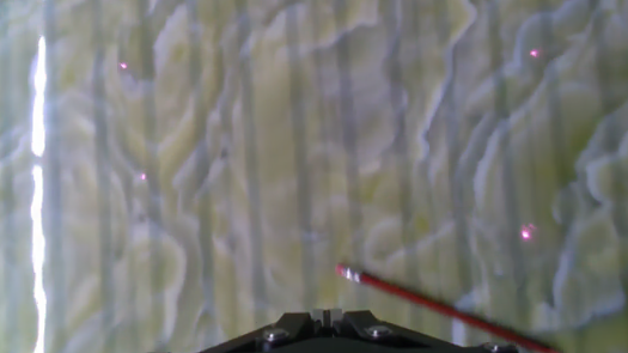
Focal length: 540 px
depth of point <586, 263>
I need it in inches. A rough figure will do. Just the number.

16

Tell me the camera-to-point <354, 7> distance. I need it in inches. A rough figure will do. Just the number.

17

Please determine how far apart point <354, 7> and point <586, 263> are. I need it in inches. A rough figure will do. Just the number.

11

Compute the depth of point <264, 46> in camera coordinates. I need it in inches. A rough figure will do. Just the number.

17

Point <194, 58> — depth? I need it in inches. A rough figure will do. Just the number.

18

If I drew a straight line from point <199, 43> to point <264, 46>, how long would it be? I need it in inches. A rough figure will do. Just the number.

2

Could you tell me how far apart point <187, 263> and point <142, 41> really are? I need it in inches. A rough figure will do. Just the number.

7

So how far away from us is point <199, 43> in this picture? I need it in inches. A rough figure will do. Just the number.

18

